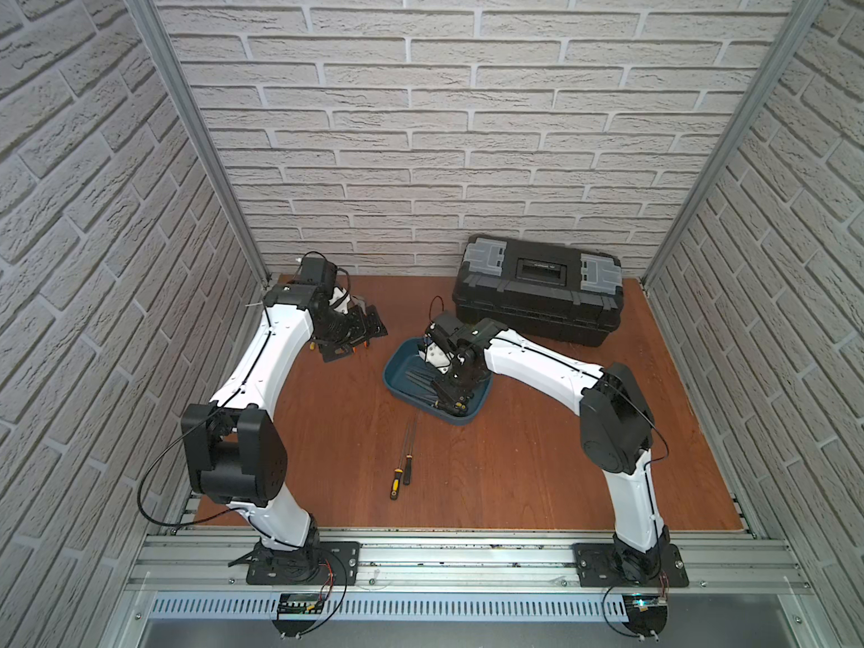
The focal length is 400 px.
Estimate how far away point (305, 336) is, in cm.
59.2
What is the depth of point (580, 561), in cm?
74.9
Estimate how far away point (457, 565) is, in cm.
76.8
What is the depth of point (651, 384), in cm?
100.9
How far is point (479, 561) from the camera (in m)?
0.769
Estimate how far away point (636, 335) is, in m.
1.103
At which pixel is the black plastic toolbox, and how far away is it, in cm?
(547, 292), 97.2 cm
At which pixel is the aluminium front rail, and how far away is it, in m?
(425, 577), 0.745 m
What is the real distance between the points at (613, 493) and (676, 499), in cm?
34.1
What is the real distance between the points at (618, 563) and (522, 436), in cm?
28.8
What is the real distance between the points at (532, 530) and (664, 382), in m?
0.502
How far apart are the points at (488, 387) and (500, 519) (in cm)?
27.2
